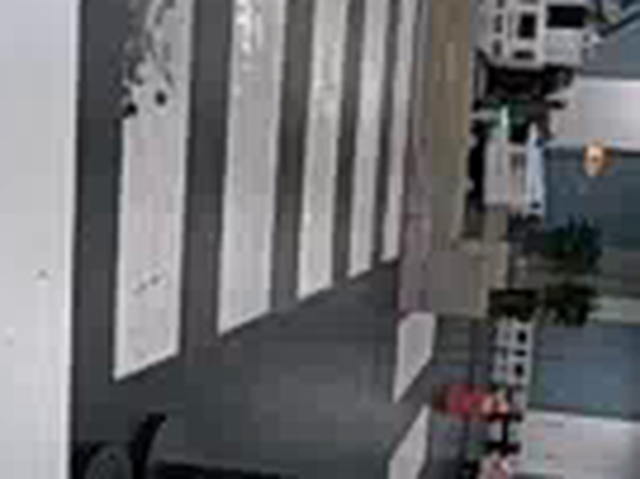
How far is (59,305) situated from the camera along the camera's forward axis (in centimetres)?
56.4

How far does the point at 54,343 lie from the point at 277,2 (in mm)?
3050

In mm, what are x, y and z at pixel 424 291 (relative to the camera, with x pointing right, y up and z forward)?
(678, -346, 6654)

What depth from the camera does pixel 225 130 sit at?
3.090 meters

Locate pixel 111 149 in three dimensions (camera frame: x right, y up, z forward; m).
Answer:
(-0.467, 0.198, 2.355)

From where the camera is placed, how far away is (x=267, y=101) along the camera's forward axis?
345.6 centimetres

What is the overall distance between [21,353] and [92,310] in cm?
181.1

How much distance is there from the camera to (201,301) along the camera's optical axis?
298.5 centimetres

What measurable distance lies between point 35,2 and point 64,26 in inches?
1.10

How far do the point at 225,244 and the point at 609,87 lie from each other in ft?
33.184

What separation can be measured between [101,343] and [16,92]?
191.6cm

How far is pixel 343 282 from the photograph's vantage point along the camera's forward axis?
191.26 inches

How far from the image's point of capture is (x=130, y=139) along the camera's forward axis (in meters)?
2.446

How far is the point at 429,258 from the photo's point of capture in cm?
676.6

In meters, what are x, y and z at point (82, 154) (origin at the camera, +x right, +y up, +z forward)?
(-0.500, 0.177, 2.219)

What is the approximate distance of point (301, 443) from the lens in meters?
4.286

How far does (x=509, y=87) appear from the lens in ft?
32.134
